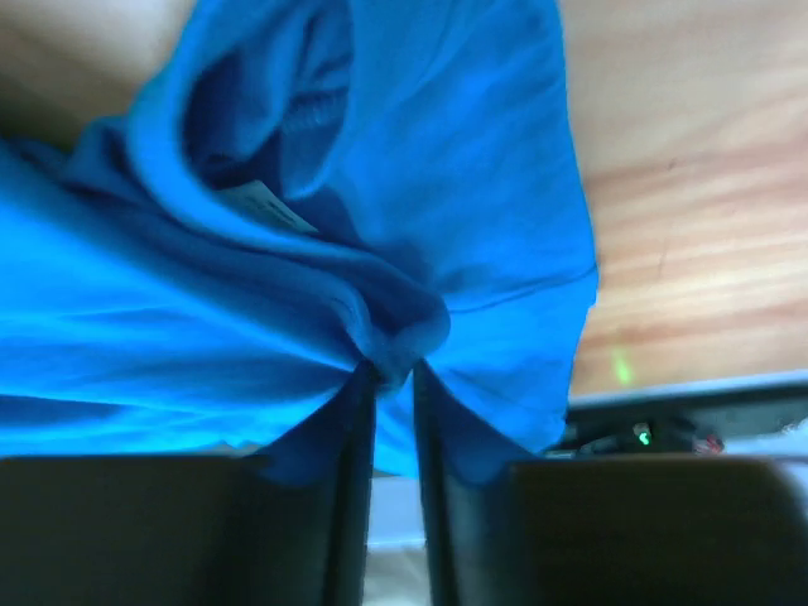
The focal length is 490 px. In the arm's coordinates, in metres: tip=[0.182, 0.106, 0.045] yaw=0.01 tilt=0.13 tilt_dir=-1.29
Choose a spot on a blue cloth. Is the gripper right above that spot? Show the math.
Blue cloth: pixel (174, 321)
Where the gripper would land: (394, 367)
Error right in the picture: about -0.060 m
Error up in the picture: about 0.022 m
Picture right, in the arm's axes = (cos(yaw), sin(yaw)) = (cos(0.01), sin(0.01)) = (1.000, 0.010)
Picture up, in the arm's axes = (-sin(yaw), cos(yaw)) = (-0.010, 1.000)
Move = error right * picture right + error up * picture up = -0.060 * (1.000, 0.010) + 0.022 * (-0.010, 1.000) = (-0.060, 0.021) m
New position = tip + move = (0.182, 0.106) + (-0.060, 0.021) = (0.122, 0.127) m
Length of the move = sqrt((-0.060)^2 + 0.021^2) = 0.064 m
Lined up (within 0.02 m)? 0.064 >= 0.02, so no
